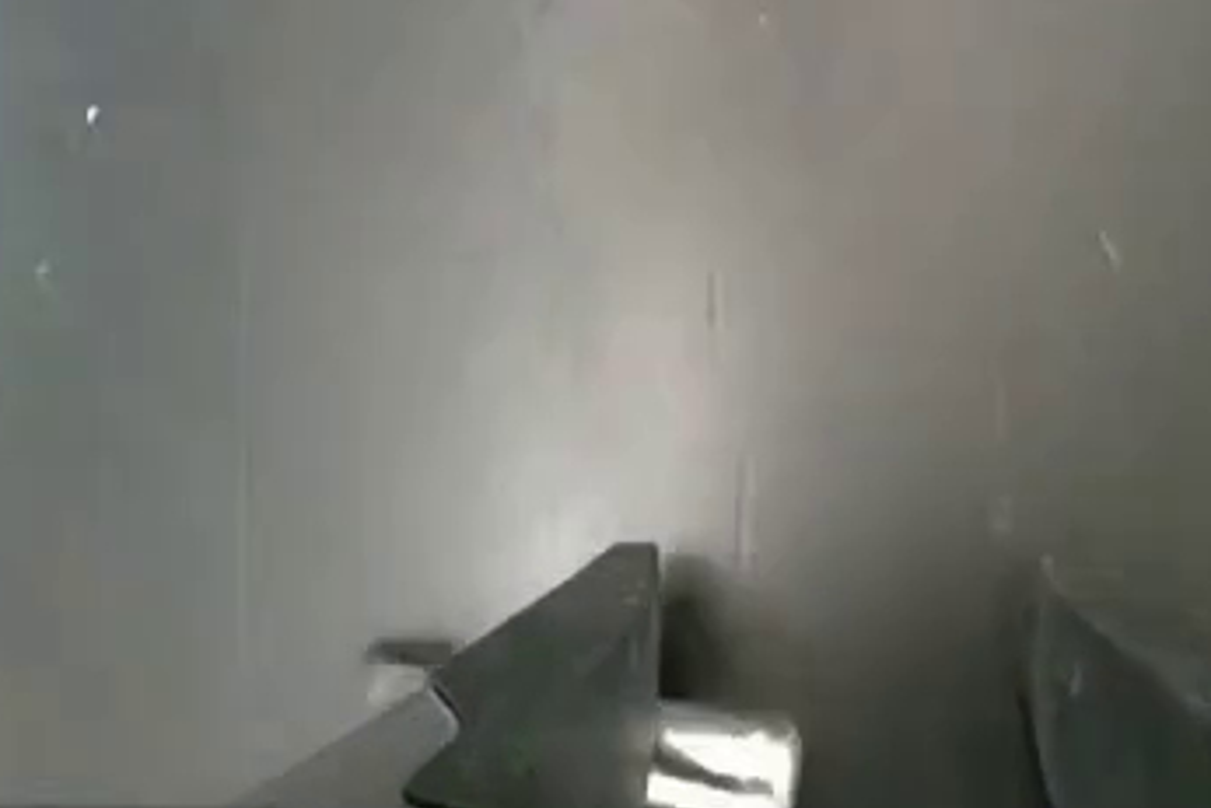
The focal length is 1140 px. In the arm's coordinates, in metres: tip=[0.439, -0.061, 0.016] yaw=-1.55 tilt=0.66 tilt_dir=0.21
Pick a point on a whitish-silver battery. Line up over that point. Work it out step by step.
Whitish-silver battery: at (729, 778)
Spot straight below the gripper: (849, 610)
Gap right in the picture ~ -0.012 m
Gap up in the picture ~ -0.016 m
Picture right, in the arm's axes = (cos(yaw), sin(yaw)) = (cos(-1.55), sin(-1.55)) = (0.021, -1.000)
Picture up, in the arm's axes = (-sin(yaw), cos(yaw)) = (1.000, 0.021)
Move = gap right * picture right + gap up * picture up = -0.012 * (0.021, -1.000) + (-0.016) * (1.000, 0.021) = (-0.016, 0.012) m
New position = tip + move = (0.439, -0.061) + (-0.016, 0.012) = (0.423, -0.049) m
Distance to move = sqrt((-0.016)**2 + 0.012**2) = 0.02000 m
Already lined up (within 0.02 m)? 0.02000 >= 0.02, so no
